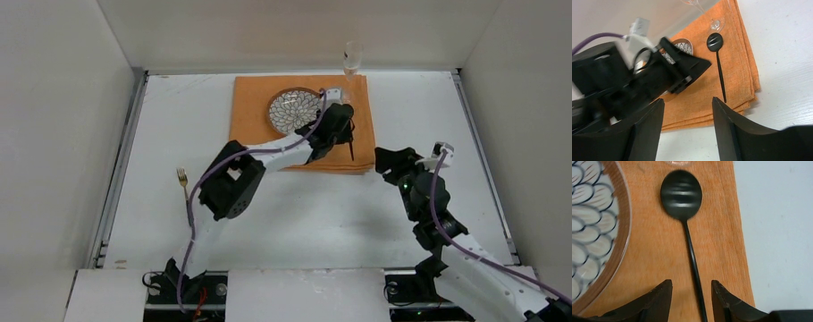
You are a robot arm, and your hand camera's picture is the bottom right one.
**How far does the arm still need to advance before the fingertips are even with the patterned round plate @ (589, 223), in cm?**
4 cm

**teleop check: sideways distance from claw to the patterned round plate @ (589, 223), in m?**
left by 0.10 m

